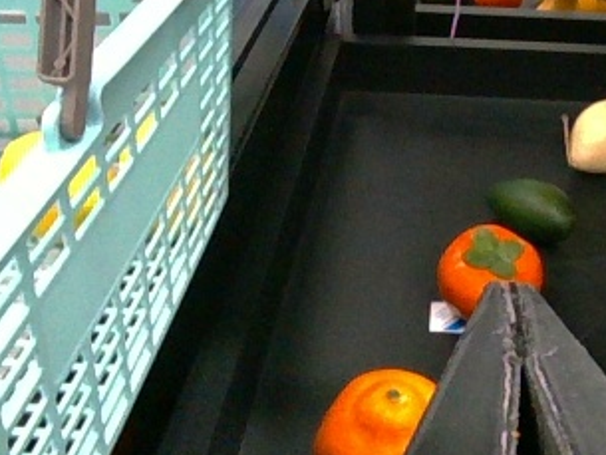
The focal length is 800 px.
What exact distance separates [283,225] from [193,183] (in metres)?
0.24

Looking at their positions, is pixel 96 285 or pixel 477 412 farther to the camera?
pixel 96 285

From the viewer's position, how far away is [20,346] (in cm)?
28.3

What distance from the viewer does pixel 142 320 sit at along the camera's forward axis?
39.3cm

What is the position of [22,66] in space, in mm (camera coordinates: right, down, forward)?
(-178, -105, 533)

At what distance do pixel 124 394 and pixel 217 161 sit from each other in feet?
0.49

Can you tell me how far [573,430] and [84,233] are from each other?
0.837 feet

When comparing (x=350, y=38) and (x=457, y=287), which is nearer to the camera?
(x=457, y=287)

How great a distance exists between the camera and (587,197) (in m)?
0.78

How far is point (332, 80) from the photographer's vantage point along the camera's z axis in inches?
35.70

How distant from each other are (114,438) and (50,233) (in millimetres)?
142

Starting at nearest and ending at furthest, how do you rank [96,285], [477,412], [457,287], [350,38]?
[477,412]
[96,285]
[457,287]
[350,38]

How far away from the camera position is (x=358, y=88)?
979mm

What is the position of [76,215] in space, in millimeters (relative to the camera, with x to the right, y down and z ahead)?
(-79, -5, 299)

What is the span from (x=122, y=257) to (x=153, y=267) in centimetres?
4.7

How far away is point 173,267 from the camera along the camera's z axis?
432 mm

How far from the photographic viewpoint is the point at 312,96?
836mm

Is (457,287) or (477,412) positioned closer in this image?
(477,412)

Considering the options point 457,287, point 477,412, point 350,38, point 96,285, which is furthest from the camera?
point 350,38

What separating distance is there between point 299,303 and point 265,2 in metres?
0.34

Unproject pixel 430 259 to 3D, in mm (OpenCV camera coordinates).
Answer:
(117, 29, 724)

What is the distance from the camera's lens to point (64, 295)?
301mm

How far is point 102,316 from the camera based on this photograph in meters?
0.35
